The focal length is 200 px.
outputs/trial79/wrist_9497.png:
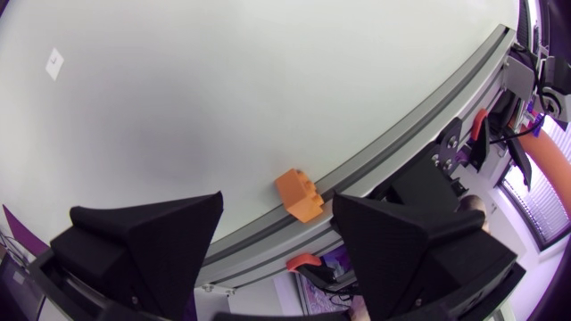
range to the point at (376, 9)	10 centimeters
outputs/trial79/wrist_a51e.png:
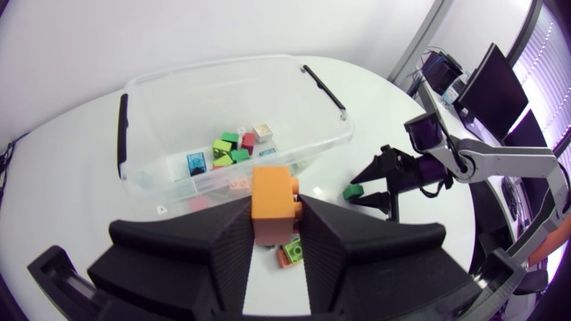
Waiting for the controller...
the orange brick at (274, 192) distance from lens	10 centimeters
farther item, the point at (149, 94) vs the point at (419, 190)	the point at (419, 190)
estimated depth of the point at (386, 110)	64 centimeters
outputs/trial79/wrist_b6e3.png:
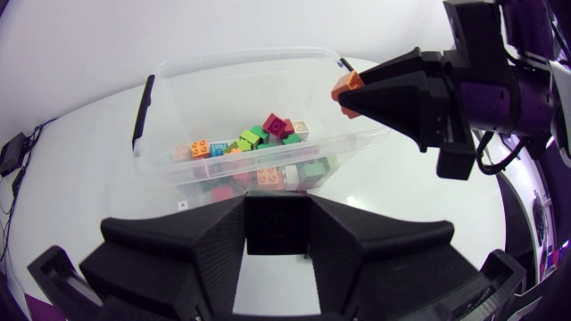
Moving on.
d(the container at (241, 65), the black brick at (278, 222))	24 centimeters
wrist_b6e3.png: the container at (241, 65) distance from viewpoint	27 centimeters
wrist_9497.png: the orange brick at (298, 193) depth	14 centimeters
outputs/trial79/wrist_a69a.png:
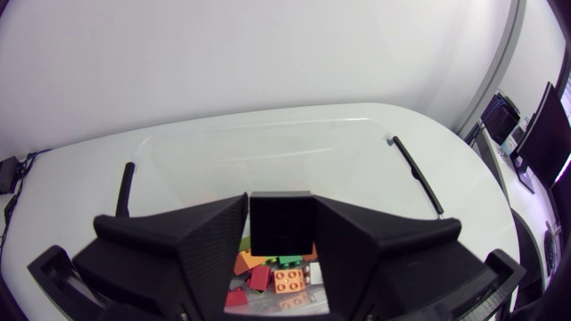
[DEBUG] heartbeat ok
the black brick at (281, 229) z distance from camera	10 centimeters
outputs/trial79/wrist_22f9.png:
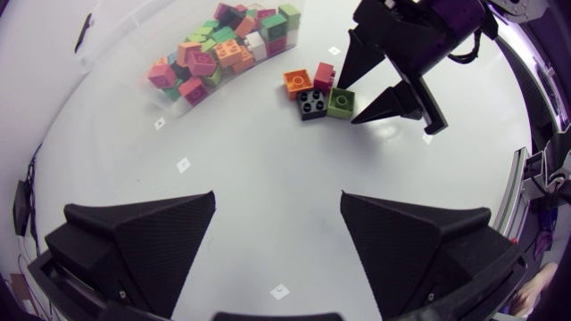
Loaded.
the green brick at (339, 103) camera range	24 centimeters
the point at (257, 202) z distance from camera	23 centimeters
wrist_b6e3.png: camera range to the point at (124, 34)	34 centimeters
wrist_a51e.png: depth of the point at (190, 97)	30 centimeters
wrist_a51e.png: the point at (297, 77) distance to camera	33 centimeters
